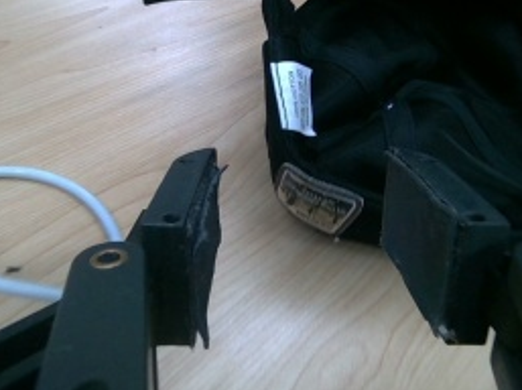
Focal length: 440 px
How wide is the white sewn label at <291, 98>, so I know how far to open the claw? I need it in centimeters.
That'd be about 1.3 cm.
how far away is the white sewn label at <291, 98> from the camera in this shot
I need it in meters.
Its depth is about 0.170 m.
